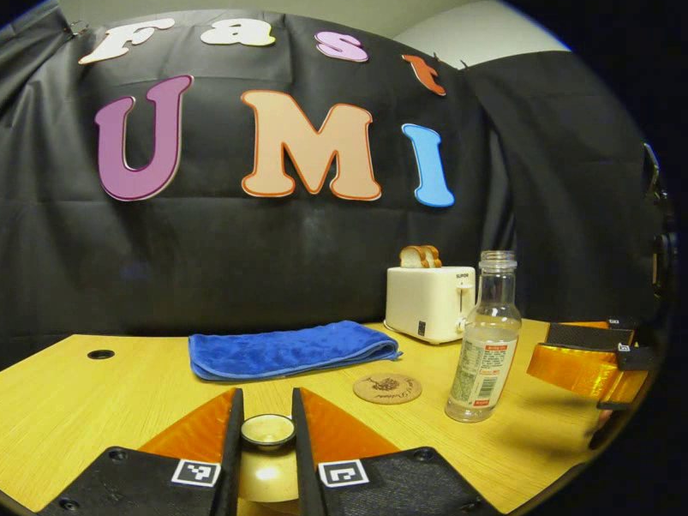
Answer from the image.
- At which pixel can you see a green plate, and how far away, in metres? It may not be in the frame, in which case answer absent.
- absent
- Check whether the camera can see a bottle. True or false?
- true
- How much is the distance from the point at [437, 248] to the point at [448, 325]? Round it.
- 0.30 meters
